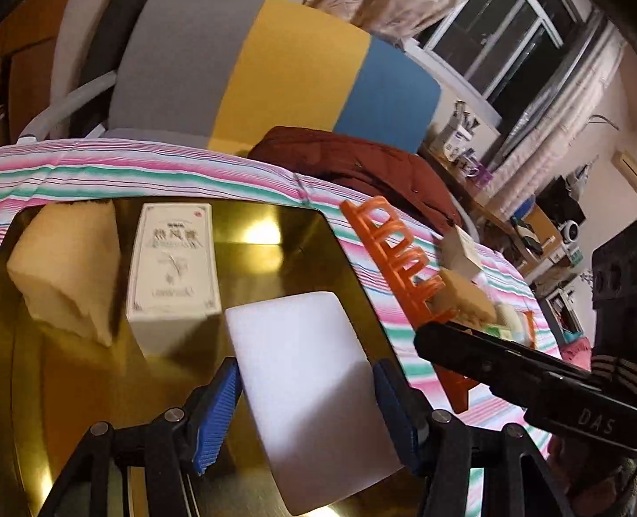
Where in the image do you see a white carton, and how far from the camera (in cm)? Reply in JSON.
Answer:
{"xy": [175, 264], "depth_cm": 13.9}

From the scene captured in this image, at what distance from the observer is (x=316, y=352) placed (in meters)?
0.114

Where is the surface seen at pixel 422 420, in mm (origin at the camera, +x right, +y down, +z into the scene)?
(34, 51, 71)

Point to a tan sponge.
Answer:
(65, 273)

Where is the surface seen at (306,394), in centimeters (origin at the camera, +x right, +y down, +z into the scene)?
(-0.5, 5.5, 10.0)

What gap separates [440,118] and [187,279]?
1.505m

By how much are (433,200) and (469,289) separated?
25.2 cm

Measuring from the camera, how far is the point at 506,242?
5.261 ft

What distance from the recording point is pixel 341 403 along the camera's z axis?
0.331 ft

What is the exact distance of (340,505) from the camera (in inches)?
4.98

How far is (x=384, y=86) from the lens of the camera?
0.787 m

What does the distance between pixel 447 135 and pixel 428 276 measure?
3.528ft

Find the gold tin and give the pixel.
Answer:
(1, 400)

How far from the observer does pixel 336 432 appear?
9.2 centimetres

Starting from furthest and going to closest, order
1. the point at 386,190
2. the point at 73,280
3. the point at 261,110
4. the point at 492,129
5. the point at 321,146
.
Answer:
the point at 492,129 > the point at 261,110 > the point at 321,146 > the point at 386,190 > the point at 73,280

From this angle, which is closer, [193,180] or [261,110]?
[193,180]

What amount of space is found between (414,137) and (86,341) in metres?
1.113

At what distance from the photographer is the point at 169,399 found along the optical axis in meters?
0.131

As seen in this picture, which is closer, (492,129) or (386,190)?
(386,190)

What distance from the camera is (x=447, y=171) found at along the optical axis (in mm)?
1062
